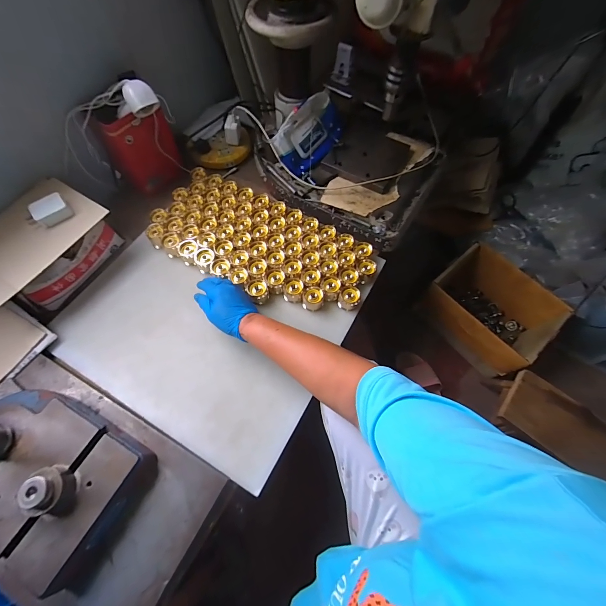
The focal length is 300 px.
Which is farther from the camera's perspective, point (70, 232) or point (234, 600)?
point (234, 600)

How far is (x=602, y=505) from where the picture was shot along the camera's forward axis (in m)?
0.172

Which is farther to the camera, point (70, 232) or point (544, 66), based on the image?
point (544, 66)

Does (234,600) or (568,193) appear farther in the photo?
(568,193)

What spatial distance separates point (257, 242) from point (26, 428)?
0.477 m

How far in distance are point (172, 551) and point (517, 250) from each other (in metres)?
1.149

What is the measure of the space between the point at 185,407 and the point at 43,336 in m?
0.292

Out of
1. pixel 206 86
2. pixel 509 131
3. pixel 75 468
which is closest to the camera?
pixel 75 468

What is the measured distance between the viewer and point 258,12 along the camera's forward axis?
0.562m

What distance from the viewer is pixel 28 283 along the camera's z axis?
52.6 centimetres

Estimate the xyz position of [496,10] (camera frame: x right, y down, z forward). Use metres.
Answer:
(0.476, -0.718, 0.749)

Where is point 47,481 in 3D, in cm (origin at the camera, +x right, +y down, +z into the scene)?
(-32.0, 22.3, 38.1)

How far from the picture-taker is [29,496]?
1.213 ft

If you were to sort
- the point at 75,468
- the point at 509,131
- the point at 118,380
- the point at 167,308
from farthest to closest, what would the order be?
the point at 509,131, the point at 167,308, the point at 118,380, the point at 75,468

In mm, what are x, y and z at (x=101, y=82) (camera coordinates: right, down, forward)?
(-409, -447, 618)

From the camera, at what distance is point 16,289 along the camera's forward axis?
514 millimetres

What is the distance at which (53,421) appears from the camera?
17.62 inches

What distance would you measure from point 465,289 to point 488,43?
69.4cm

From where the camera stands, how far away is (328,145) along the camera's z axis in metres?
0.717

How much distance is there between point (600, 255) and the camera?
2.642ft

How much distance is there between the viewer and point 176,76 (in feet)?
2.396

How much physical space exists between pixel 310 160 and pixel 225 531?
3.099 ft

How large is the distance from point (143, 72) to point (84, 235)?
0.393 m
